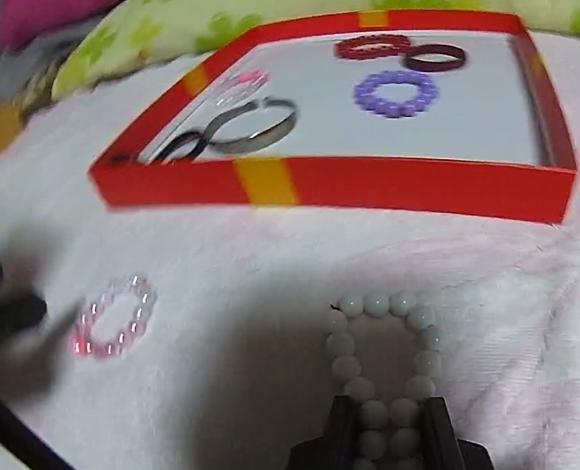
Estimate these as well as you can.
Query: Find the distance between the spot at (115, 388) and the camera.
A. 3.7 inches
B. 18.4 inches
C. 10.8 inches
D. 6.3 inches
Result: D
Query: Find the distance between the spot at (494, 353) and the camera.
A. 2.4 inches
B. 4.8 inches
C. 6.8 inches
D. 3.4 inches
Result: B
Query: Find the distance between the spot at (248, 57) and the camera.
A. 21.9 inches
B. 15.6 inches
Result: B
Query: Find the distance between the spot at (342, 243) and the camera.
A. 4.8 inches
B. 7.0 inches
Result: B
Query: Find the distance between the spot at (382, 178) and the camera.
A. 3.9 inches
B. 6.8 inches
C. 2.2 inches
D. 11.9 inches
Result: B
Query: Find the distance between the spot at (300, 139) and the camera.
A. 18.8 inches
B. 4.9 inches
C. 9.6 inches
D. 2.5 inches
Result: C
